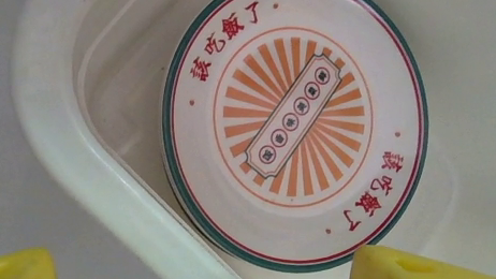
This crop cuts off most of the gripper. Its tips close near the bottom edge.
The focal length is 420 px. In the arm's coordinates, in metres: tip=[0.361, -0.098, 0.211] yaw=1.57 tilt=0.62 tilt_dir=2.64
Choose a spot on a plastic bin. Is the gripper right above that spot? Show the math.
Plastic bin: at (46, 69)
Spot straight below the gripper: (184, 252)
Gap right in the image ≈ -0.034 m
Gap up in the image ≈ 0.046 m
Image right, in the arm's axes = (cos(yaw), sin(yaw)) = (cos(1.57), sin(1.57)) = (0.001, 1.000)
Image up, in the arm's axes = (-sin(yaw), cos(yaw)) = (-1.000, 0.001)
Move = gap right × image right + gap up × image up = -0.034 × (0.001, 1.000) + 0.046 × (-1.000, 0.001) = (-0.046, -0.034) m
Goal = tip + move = (0.361, -0.098) + (-0.046, -0.034) = (0.315, -0.132) m
Distance to move = √((-0.046)² + (-0.034)²) = 0.057 m
Lined up (within 0.02 m)? 0.057 ≥ 0.02, so no
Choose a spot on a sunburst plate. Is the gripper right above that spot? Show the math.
Sunburst plate: at (294, 117)
Spot straight below the gripper: (184, 252)
Gap right in the image ≈ 0.110 m
Gap up in the image ≈ 0.045 m
Image right, in the arm's axes = (cos(yaw), sin(yaw)) = (cos(1.57), sin(1.57)) = (0.001, 1.000)
Image up, in the arm's axes = (-sin(yaw), cos(yaw)) = (-1.000, 0.001)
Move = gap right × image right + gap up × image up = 0.110 × (0.001, 1.000) + 0.045 × (-1.000, 0.001) = (-0.045, 0.110) m
Goal = tip + move = (0.361, -0.098) + (-0.045, 0.110) = (0.316, 0.012) m
Distance to move = √((-0.045)² + 0.110²) = 0.119 m
Lined up (within 0.02 m)? 0.119 ≥ 0.02, so no
